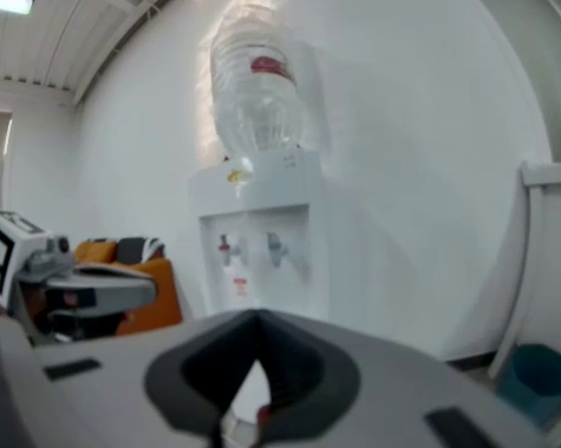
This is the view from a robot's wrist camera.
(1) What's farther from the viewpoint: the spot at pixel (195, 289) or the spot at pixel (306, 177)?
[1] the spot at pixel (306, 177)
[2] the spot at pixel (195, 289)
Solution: [2]
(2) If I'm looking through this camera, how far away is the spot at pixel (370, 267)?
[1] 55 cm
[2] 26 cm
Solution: [1]
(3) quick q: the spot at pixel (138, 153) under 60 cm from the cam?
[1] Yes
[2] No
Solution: [2]
